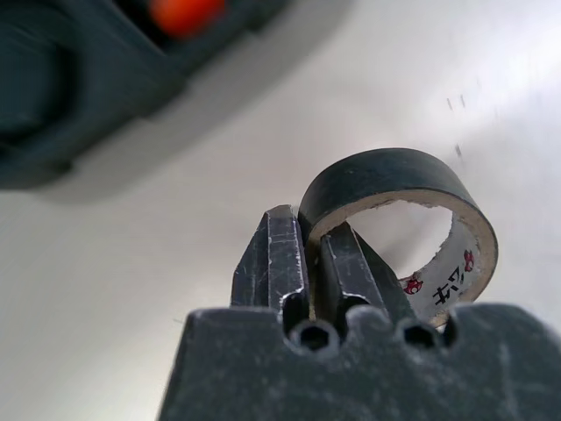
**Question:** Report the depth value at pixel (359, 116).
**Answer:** 13.9 cm.

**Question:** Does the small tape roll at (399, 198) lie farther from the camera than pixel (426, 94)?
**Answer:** No.

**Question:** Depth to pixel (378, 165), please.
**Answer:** 8.2 cm.

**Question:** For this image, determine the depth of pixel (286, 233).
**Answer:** 7.7 cm.

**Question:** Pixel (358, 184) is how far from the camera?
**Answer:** 7.8 cm.

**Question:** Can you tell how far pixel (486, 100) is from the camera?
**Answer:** 13.2 cm.

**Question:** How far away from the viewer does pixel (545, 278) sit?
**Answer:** 13.3 cm.

